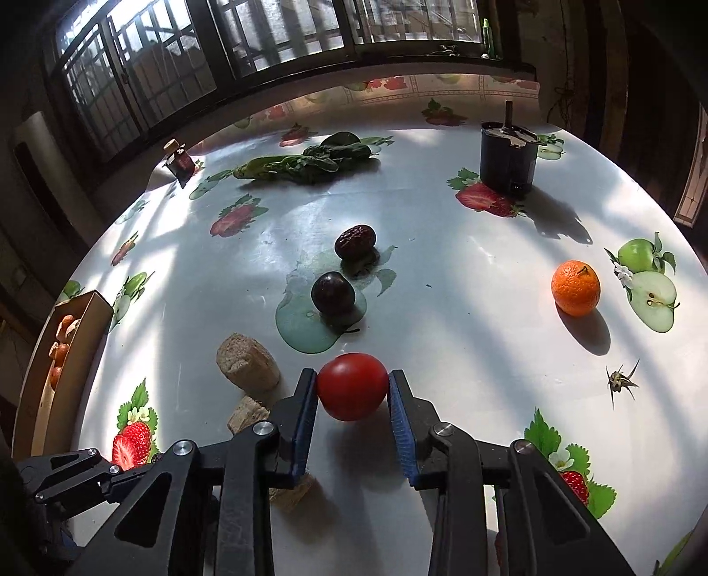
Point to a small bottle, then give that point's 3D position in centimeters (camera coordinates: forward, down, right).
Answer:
(178, 162), at (45.6, -32.1, -38.2)

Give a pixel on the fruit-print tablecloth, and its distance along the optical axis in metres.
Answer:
(442, 274), 0.171 metres

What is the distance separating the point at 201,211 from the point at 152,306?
0.17 metres

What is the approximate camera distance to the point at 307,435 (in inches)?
3.37

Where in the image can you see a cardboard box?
(66,355)

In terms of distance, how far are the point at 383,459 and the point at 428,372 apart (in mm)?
50

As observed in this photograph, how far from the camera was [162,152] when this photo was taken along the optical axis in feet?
3.45

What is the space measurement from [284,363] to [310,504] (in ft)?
0.27

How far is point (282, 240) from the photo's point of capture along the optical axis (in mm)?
228

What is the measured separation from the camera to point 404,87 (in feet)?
1.18

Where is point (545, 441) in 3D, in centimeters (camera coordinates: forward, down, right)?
(9.5, 6.6, 9.6)

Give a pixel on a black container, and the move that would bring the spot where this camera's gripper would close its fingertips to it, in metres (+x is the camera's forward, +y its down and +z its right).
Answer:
(508, 162), offset (0.059, -0.165, 0.141)

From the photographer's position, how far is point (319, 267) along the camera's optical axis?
0.20 m

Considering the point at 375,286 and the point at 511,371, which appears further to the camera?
the point at 375,286

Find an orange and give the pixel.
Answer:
(575, 286)

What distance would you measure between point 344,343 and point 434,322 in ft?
0.17

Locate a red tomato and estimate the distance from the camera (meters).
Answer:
(352,387), 0.109 meters

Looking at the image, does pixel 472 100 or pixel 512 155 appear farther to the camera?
pixel 472 100

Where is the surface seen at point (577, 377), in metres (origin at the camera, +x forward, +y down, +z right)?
(0.108, 0.040, 0.127)

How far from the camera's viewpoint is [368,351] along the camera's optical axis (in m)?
0.15

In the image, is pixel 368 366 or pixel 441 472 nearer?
pixel 441 472

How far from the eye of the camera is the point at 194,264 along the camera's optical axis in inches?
9.48

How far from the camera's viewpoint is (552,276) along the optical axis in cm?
14.9
